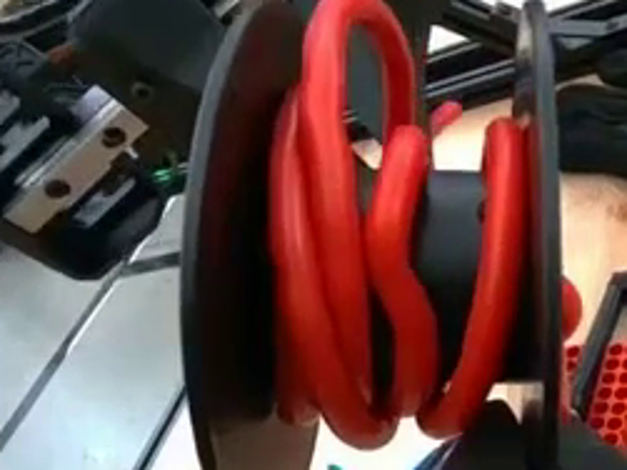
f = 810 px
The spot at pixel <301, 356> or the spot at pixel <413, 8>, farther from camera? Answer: The spot at pixel <413, 8>
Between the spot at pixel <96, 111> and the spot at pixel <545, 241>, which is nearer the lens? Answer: The spot at pixel <545, 241>
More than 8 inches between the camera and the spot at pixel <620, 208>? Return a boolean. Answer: True
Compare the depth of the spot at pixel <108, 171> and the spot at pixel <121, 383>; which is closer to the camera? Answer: The spot at pixel <108, 171>
